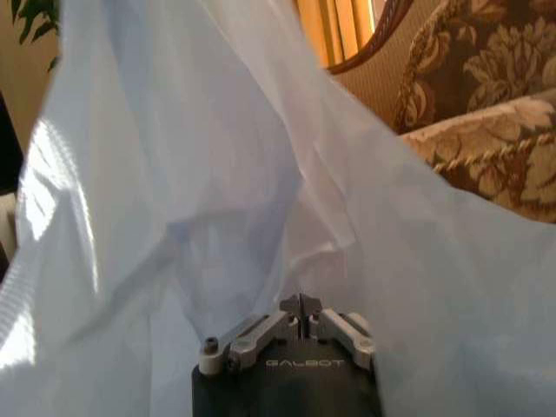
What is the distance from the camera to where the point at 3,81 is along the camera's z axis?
5.789 feet

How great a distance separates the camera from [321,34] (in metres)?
1.880

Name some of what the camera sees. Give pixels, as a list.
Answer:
- bag (200,199)

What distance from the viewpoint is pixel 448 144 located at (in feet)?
1.617

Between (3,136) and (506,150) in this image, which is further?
(3,136)

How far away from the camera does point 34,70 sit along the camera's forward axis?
1.915 meters

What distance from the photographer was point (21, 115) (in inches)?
73.00

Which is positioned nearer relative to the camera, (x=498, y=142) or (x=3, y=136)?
(x=498, y=142)

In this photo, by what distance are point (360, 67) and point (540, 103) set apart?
947 mm

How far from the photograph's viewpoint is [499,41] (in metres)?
0.905

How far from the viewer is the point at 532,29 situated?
2.897 feet

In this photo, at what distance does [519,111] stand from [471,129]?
7.5cm

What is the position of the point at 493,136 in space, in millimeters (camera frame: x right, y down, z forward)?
(355, -96, 466)

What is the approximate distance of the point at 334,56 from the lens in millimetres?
1868

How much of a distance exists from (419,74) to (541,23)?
13.87 inches

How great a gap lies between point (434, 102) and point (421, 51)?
15.1cm

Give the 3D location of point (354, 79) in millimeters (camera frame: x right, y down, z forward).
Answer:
(348, -474, 1325)
